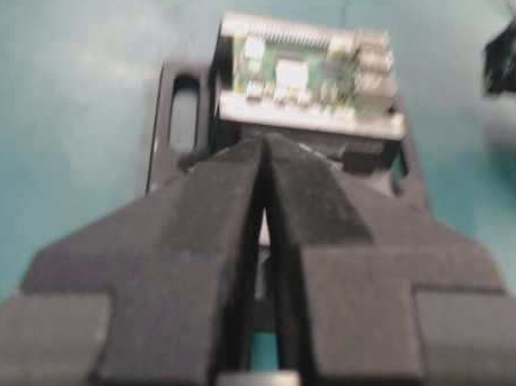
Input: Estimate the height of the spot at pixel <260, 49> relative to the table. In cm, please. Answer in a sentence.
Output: Relative to the table, the height of the spot at pixel <260, 49> is 5.8 centimetres.
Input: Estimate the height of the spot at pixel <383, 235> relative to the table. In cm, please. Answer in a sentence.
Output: The spot at pixel <383, 235> is 25.7 centimetres above the table.
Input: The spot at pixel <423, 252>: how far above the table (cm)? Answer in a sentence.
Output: Measured up from the table, the spot at pixel <423, 252> is at 26.0 centimetres.
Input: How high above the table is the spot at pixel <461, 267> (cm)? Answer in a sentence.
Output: Measured up from the table, the spot at pixel <461, 267> is at 26.1 centimetres.
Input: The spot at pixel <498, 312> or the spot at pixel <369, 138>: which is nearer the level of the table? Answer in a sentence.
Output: The one that's lower is the spot at pixel <369, 138>.
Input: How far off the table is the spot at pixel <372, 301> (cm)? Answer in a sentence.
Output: The spot at pixel <372, 301> is 26.0 centimetres above the table.
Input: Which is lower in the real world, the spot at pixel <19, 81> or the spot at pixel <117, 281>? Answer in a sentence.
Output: Of the spot at pixel <19, 81> and the spot at pixel <117, 281>, the spot at pixel <19, 81> is lower.
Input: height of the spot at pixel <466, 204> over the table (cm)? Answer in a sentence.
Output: Measured up from the table, the spot at pixel <466, 204> is at 0.0 centimetres.
